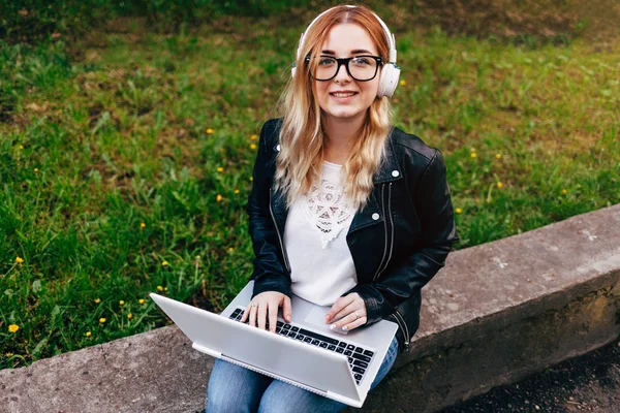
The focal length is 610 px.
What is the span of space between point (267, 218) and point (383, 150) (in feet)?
1.81

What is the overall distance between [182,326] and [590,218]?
2261 millimetres

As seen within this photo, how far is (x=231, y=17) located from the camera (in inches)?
207

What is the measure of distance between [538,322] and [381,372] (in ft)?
3.34

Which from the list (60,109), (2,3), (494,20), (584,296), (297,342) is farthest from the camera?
(494,20)

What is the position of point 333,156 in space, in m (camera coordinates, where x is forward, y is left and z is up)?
(2.22, -0.08, 0.18)

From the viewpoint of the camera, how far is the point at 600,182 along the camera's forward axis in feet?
12.2

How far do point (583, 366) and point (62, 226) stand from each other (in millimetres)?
2689

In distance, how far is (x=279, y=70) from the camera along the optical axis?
15.1 feet

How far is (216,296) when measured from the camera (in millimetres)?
2955

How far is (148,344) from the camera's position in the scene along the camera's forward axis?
2432 millimetres

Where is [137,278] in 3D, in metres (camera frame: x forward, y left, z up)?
(2.99, 0.84, -0.35)

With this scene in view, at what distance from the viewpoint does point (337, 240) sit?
214 centimetres

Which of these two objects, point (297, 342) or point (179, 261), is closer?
point (297, 342)

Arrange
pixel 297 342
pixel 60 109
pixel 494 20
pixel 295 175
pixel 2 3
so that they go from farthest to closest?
1. pixel 494 20
2. pixel 2 3
3. pixel 60 109
4. pixel 295 175
5. pixel 297 342

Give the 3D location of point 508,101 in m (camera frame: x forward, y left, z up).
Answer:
(4.48, -1.46, 0.77)

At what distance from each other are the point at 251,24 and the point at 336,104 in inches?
135

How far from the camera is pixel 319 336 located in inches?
80.8

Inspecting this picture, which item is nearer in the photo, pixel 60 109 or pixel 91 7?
pixel 60 109

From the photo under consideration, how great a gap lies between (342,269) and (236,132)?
1.95 metres

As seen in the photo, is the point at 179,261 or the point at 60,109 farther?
the point at 60,109

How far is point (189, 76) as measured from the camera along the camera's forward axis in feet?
14.5

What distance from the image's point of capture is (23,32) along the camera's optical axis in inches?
177
